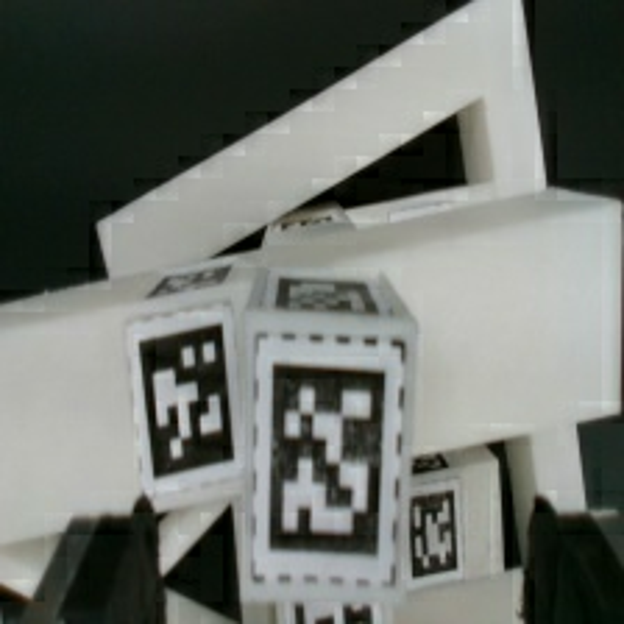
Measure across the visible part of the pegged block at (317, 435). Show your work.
Actual size ≈ 2.7 cm
Edge pixels: (247, 435), (406, 436)
Size in the image = √((406 - 247)² + (436 - 435)²) = 159 px
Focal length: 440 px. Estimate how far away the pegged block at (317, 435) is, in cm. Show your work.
Distance = focal length × actual size / size in the image = 440 × 2.7 / 159 = 7.5 cm
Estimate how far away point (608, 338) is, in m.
0.106
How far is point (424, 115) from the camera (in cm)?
16.8
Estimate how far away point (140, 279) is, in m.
0.126
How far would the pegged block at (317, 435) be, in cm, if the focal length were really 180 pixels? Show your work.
Distance = focal length × actual size / size in the image = 180 × 2.7 / 159 = 3.1 cm
